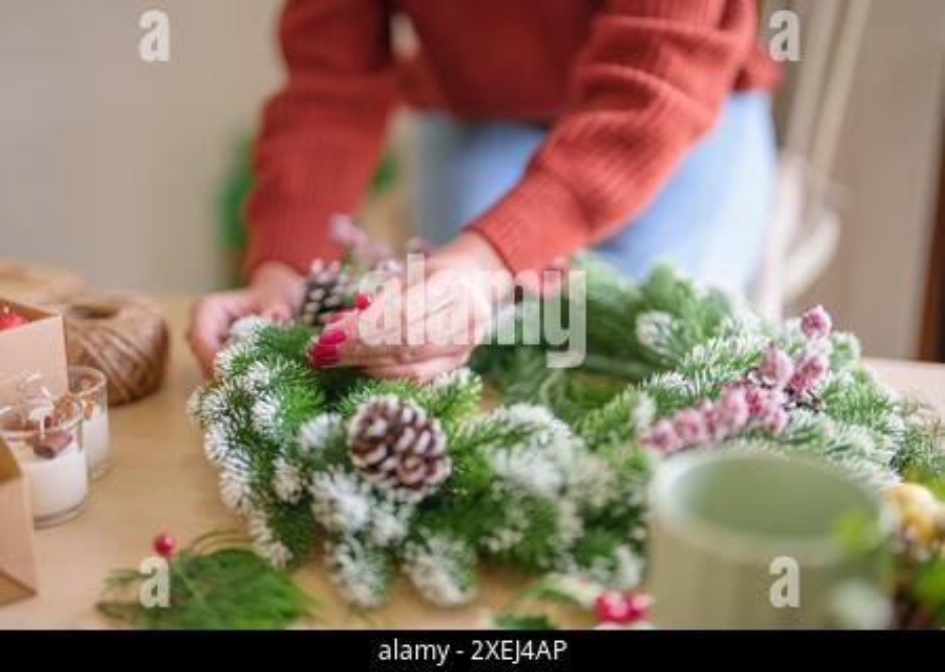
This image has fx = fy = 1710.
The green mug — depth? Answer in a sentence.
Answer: The green mug sits about 66.3 cm away.
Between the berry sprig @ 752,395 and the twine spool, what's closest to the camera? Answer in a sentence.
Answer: The berry sprig is in front.
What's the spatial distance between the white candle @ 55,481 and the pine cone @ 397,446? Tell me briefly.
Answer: approx 19.0 cm
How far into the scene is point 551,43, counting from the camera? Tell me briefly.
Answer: 129.4 cm or so.
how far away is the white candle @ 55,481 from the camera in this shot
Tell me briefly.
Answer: Estimated at 85.2 cm.
